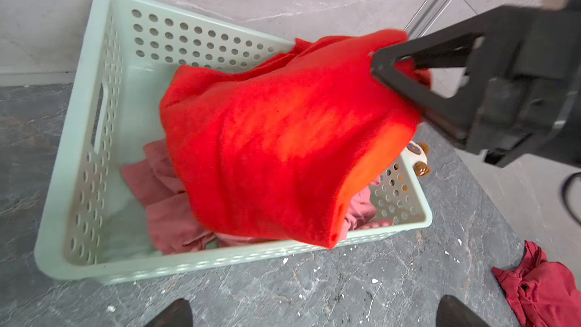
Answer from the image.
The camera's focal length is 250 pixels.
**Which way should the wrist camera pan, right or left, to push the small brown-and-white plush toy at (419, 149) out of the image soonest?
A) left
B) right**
A

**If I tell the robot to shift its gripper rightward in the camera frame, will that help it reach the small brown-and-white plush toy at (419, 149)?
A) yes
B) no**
A

